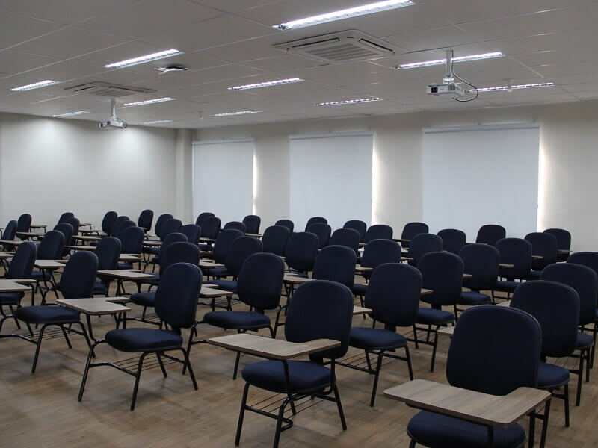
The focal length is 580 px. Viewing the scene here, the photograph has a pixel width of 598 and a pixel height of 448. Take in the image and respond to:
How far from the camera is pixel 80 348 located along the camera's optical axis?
6.09 metres

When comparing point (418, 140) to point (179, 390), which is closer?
point (179, 390)

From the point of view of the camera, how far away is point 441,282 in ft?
19.1

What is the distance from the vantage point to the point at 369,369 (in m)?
4.90

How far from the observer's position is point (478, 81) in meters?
8.18

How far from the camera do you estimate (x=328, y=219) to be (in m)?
13.1

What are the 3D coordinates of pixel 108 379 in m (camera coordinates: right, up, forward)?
(-1.69, -1.38, 5.13)

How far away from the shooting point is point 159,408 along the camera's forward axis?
4.47m

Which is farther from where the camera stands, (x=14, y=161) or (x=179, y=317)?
(x=14, y=161)

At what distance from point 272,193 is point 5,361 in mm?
9265

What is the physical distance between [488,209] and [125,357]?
757 centimetres

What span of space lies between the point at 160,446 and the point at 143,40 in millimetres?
4287

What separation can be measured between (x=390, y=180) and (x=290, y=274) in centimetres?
564

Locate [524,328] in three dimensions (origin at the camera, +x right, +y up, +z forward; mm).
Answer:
(1195, -557, 3043)

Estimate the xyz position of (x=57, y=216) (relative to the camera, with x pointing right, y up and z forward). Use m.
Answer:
(-5.78, 0.19, 13.92)

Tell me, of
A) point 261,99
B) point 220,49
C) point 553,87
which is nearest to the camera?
point 220,49

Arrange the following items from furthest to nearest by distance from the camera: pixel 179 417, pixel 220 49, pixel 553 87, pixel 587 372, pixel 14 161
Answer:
pixel 14 161
pixel 553 87
pixel 220 49
pixel 587 372
pixel 179 417

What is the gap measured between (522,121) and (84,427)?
363 inches

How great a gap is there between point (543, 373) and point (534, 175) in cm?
742

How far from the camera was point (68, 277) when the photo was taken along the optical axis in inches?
228

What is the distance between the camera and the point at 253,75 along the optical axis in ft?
26.5

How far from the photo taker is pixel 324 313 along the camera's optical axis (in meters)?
4.01

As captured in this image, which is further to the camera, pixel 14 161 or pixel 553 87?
pixel 14 161
